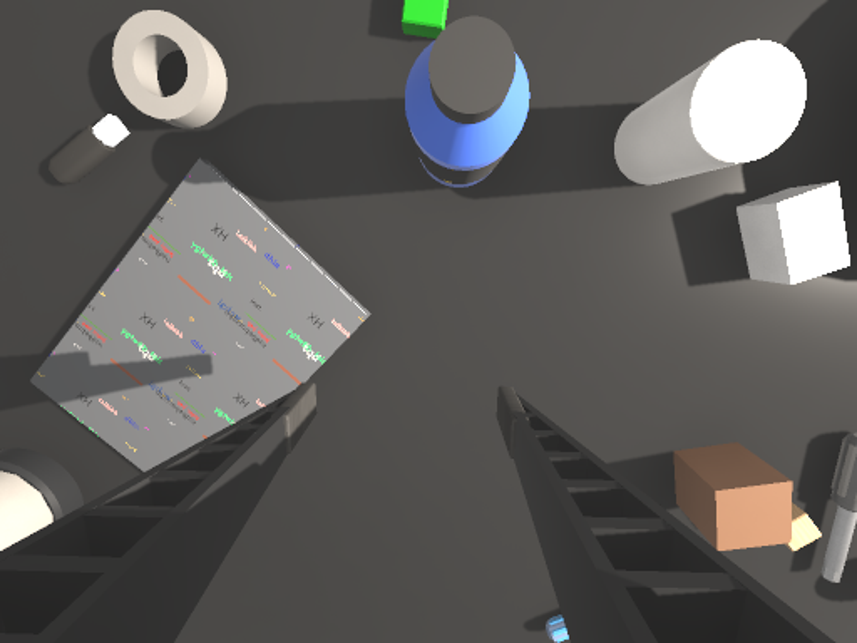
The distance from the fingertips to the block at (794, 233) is 23.8 cm.
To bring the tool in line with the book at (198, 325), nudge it left.
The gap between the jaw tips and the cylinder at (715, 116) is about 17.7 cm.
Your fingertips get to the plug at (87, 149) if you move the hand 20.6 cm to the left, 11.4 cm up and 11.7 cm forward.
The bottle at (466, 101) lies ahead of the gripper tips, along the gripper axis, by 1.3 cm.
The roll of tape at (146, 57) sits 25.8 cm from the gripper's fingertips.
